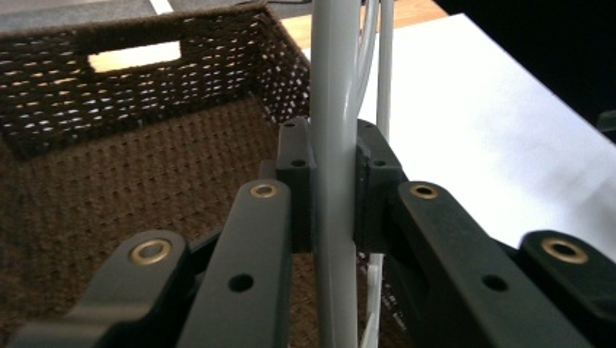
farther of the surface at (459, 254) and the surface at (596, 206): the surface at (596, 206)
depth excess of the surface at (404, 58) over the surface at (308, 218): 446 millimetres
deeper object, the surface at (86, 157) vs the surface at (336, 244): the surface at (86, 157)
range the surface at (596, 206) to the surface at (313, 145): 562 millimetres
lens-to-surface at (313, 145) distance: 97 millimetres
Euclidean the surface at (86, 157)–the surface at (308, 218): 304 millimetres
